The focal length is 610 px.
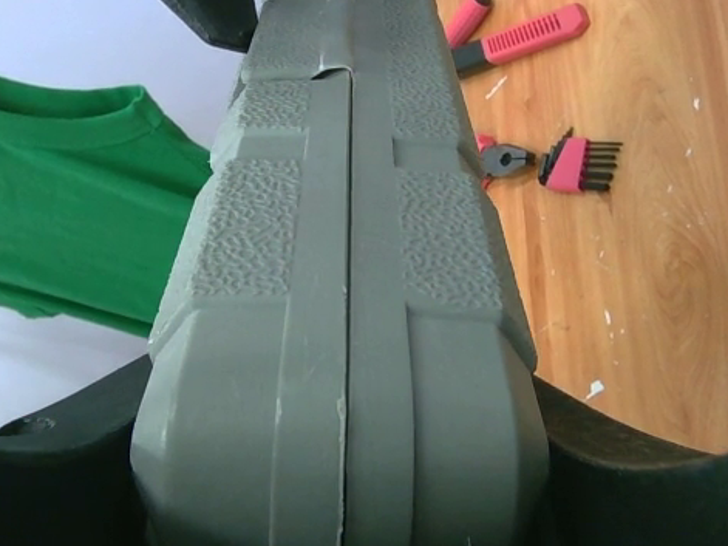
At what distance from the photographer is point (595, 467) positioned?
0.108ft

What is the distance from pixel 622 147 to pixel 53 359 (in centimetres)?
61.0

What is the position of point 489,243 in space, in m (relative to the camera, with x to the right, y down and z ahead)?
(0.017, -0.004, 0.082)

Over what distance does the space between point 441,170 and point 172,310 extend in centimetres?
4.4

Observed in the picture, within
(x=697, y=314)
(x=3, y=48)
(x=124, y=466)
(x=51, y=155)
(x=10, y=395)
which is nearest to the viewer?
(x=124, y=466)

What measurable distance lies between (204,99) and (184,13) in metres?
0.77

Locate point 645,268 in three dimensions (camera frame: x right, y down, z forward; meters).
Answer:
(0.154, -0.003, 0.336)

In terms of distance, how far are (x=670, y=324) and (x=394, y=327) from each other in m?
0.29

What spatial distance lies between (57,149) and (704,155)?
415 mm

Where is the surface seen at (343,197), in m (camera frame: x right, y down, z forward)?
(-0.003, -0.011, 0.085)

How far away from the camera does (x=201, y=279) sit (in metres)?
0.07

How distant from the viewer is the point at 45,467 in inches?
1.25

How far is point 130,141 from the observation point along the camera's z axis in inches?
17.40

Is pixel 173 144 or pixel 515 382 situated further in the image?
pixel 173 144

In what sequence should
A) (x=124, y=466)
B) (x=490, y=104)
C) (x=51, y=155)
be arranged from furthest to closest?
(x=490, y=104) > (x=51, y=155) > (x=124, y=466)

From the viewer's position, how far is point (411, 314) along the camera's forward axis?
73mm

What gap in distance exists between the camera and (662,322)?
321 mm

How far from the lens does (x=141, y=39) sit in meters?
0.81

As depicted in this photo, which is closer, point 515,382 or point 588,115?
point 515,382

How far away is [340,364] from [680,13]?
36.1 cm

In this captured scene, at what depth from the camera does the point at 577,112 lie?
1.309ft

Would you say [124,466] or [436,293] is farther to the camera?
[436,293]

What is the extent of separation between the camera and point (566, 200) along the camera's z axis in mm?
396
